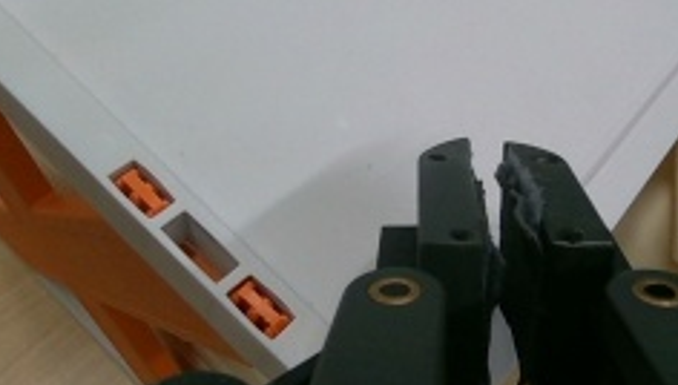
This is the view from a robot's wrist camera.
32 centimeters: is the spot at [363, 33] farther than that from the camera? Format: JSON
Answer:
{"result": false}
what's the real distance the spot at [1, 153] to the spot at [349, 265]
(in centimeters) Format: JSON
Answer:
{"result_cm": 9.7}
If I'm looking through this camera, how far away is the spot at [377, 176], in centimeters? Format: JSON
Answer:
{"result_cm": 11.5}
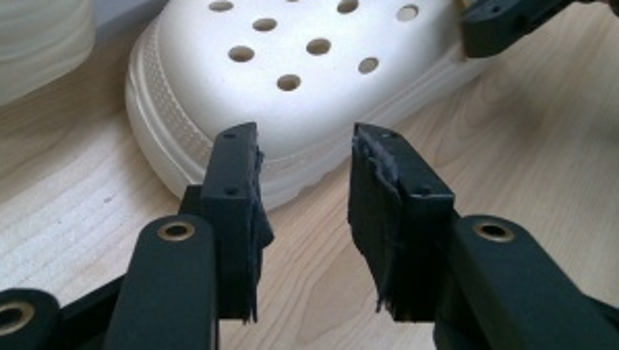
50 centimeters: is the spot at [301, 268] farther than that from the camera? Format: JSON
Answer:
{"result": false}
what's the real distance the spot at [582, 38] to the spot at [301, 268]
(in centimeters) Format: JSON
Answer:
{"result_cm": 34.1}
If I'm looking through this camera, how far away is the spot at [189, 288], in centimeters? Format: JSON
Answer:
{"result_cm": 6.0}
